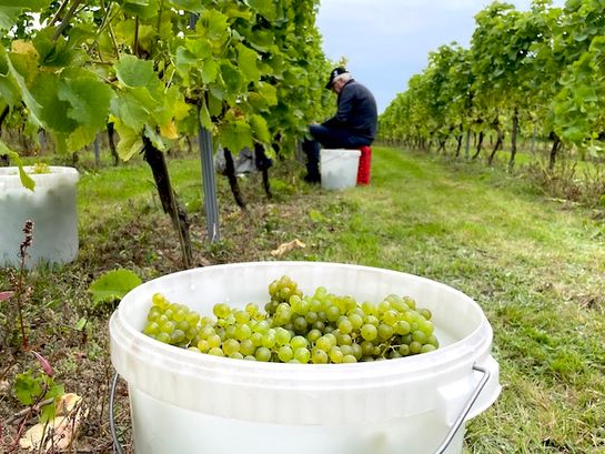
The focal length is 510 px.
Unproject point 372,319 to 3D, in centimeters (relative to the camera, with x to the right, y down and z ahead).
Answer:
(14, 18, 103)

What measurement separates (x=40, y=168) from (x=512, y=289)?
2841 mm

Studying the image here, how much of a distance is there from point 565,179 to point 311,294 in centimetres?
623

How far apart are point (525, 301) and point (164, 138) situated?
2.08m

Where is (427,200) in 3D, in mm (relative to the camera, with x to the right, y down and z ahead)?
(1529, -325, 6278)

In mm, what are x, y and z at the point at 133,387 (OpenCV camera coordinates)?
(-301, 287, 896)

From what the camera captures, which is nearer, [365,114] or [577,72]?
[577,72]

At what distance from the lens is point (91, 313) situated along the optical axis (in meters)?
2.34

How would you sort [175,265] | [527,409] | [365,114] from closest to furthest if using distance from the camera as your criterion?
[527,409] < [175,265] < [365,114]

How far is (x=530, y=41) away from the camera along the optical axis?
28.7ft

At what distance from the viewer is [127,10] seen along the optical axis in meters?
1.22

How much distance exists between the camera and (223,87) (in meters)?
2.34

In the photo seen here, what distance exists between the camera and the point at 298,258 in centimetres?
349

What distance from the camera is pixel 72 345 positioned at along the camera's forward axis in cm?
201

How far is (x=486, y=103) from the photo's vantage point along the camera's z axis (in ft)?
35.3

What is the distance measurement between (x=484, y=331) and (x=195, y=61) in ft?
4.48

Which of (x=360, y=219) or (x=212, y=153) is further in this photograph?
(x=360, y=219)

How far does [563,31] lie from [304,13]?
11.5 feet

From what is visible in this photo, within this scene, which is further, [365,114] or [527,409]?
[365,114]

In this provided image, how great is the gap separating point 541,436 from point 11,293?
1.59 metres

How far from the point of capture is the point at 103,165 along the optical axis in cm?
979

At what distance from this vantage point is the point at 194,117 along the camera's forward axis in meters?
2.74

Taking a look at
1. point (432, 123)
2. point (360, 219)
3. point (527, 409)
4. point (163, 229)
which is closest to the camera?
point (527, 409)
